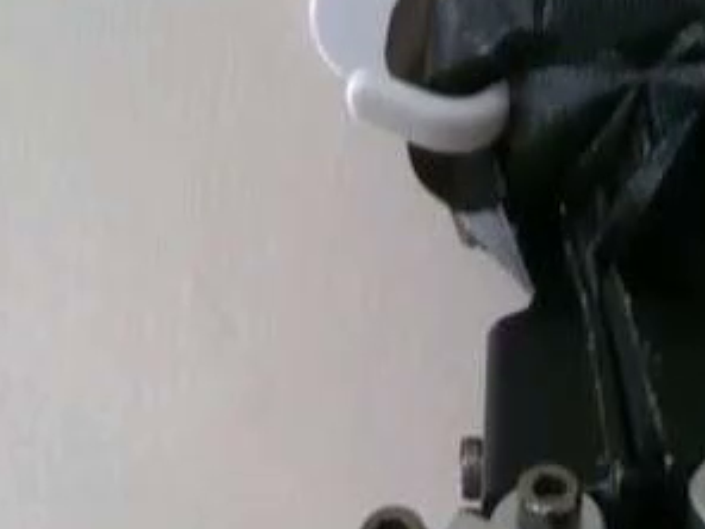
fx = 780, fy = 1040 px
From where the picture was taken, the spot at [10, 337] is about 0.297 m away.
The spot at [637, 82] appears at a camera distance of 0.112 m.
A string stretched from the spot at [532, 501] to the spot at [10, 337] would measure 0.252 m.
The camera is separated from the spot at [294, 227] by 0.206 m.
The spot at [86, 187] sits 0.238 m from the camera.
